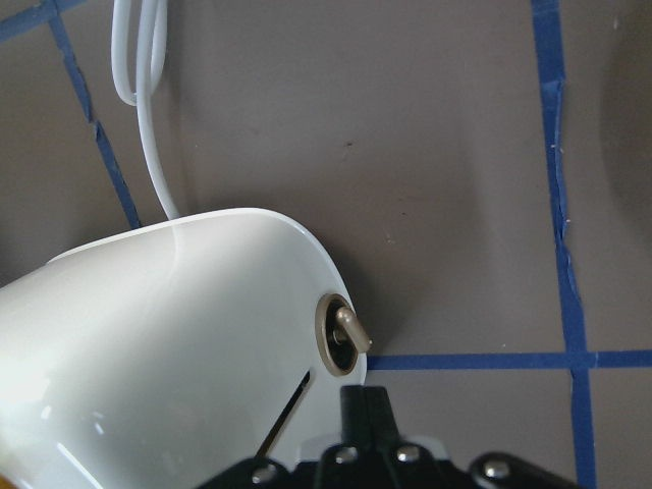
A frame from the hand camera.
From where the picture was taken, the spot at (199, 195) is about 27.5 centimetres away.
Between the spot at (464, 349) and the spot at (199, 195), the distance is 17.4 centimetres.
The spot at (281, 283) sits 20.7 centimetres from the camera.
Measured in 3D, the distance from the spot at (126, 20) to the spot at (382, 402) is 22.4 centimetres.
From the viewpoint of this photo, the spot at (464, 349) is 25.8 centimetres away.
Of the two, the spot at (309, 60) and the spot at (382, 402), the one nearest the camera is the spot at (382, 402).
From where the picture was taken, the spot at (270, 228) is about 22.9 centimetres away.
